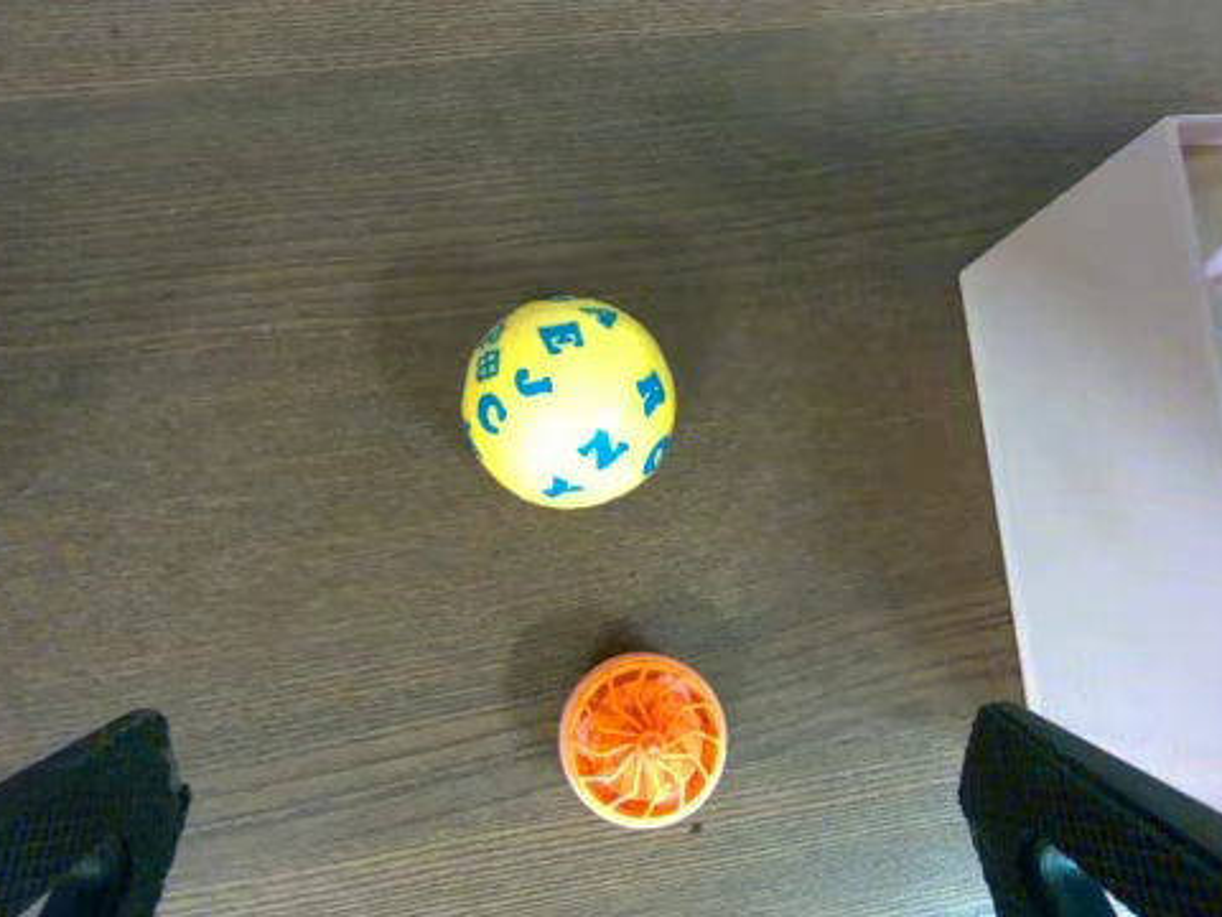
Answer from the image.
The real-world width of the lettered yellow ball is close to 6.2 cm.
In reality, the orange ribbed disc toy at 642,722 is 5.1 cm wide.
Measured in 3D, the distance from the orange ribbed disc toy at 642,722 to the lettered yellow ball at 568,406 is 9.9 cm.
